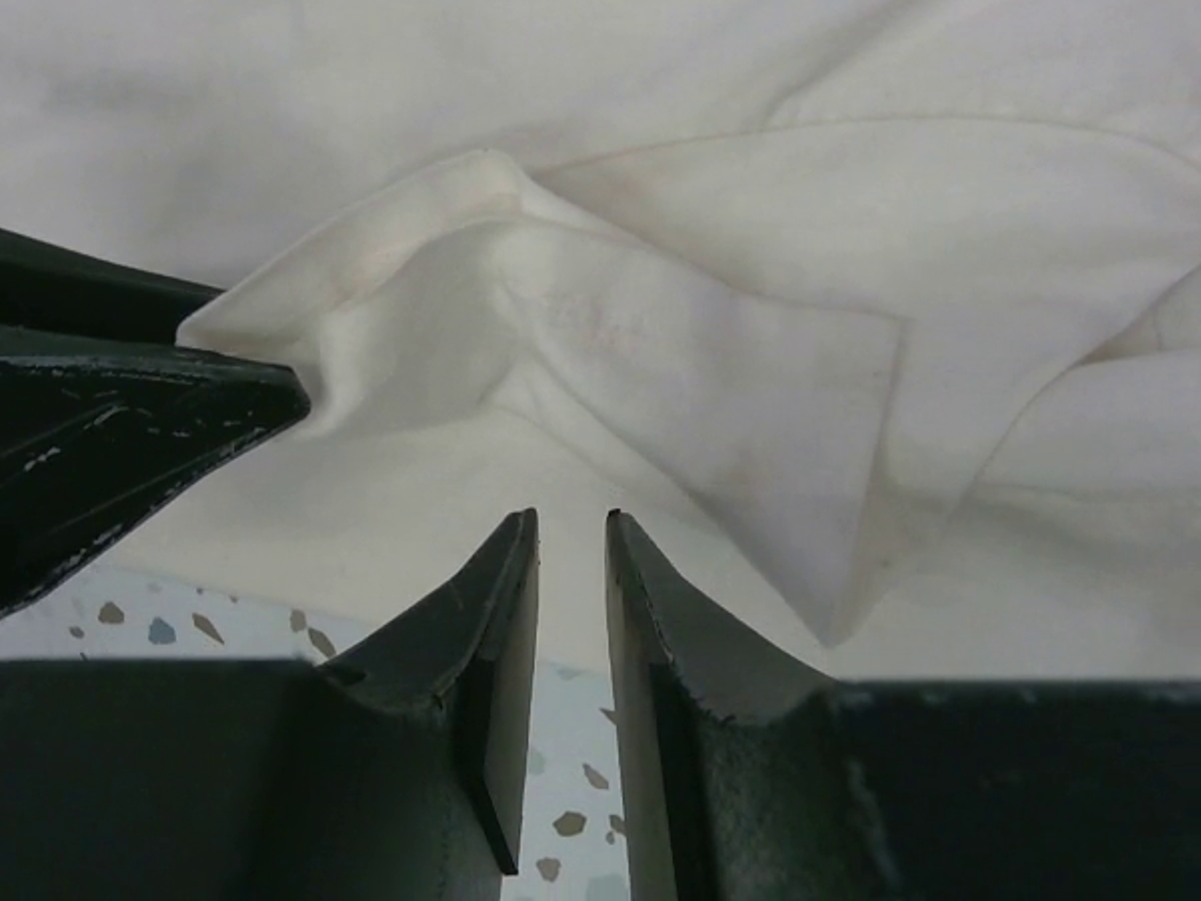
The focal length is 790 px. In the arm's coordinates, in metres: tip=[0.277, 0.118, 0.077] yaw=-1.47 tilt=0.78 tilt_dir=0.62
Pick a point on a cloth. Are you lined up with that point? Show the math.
Cloth: at (785, 251)
Where the gripper would land if lowered vertically: (684, 452)
Offset right in the picture ≈ 0.024 m
Offset up in the picture ≈ 0.052 m
Picture right, in the arm's axes = (cos(yaw), sin(yaw)) = (cos(-1.47), sin(-1.47)) = (0.101, -0.995)
Picture up, in the arm's axes = (-sin(yaw), cos(yaw)) = (0.995, 0.101)
Move = offset right × picture right + offset up × picture up = 0.024 × (0.101, -0.995) + 0.052 × (0.995, 0.101) = (0.054, -0.019) m
Goal = tip + move = (0.277, 0.118) + (0.054, -0.019) = (0.331, 0.099) m
Length of the move = √(0.054² + (-0.019)²) = 0.057 m
Lined up (within 0.02 m)? 0.057 ≥ 0.02, so no
